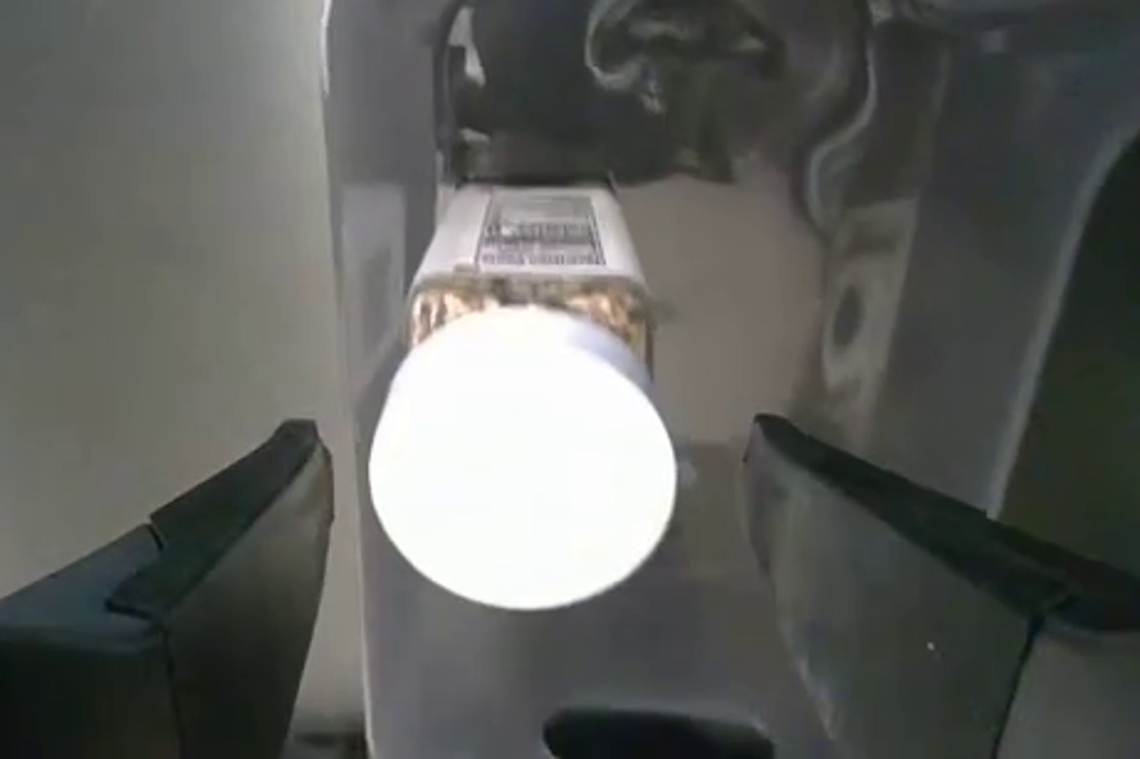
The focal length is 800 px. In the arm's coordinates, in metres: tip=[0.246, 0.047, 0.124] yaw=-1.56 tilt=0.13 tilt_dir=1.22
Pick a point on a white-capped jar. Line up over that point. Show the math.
White-capped jar: pixel (523, 456)
Where the gripper would land: (535, 442)
Offset right in the image ≈ -0.001 m
Offset up in the image ≈ -0.003 m
Image right, in the arm's axes = (cos(yaw), sin(yaw)) = (cos(-1.56), sin(-1.56)) = (0.011, -1.000)
Image up, in the arm's axes = (-sin(yaw), cos(yaw)) = (1.000, 0.011)
Move = offset right * image right + offset up * image up = -0.001 * (0.011, -1.000) + (-0.003) * (1.000, 0.011) = (-0.003, 0.001) m
New position = tip + move = (0.246, 0.047) + (-0.003, 0.001) = (0.243, 0.048) m
Distance to move = sqrt((-0.003)^2 + 0.001^2) = 0.003 m
Lined up before the move (within 0.02 m)? 0.003 < 0.02, so yes
